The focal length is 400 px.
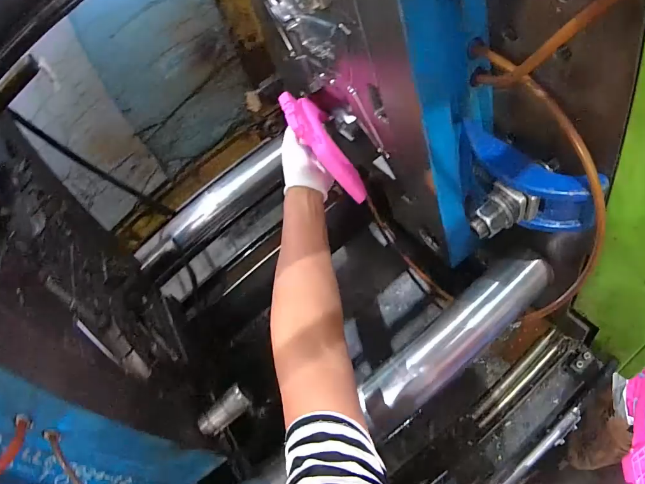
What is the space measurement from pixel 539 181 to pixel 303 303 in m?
0.265

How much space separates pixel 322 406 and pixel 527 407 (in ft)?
1.404

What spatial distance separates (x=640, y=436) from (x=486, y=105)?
15.89 inches

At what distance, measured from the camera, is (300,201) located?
1.680ft

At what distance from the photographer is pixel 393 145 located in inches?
18.19

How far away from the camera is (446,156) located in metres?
0.413

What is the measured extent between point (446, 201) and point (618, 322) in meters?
0.317

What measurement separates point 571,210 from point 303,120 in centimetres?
36.1

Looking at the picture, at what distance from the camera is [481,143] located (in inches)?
14.37

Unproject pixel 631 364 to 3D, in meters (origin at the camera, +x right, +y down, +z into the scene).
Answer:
(0.467, 0.207, 0.457)

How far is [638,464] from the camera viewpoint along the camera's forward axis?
24.7 cm

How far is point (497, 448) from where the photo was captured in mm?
552

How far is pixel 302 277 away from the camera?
43.1cm

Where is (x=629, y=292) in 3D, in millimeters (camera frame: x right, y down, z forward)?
(373, 69, 379)

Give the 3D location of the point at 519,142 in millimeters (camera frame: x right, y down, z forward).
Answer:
(216, -113, 391)

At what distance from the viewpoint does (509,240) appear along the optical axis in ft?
1.798

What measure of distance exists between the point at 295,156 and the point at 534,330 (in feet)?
1.694

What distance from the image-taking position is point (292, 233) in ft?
1.583
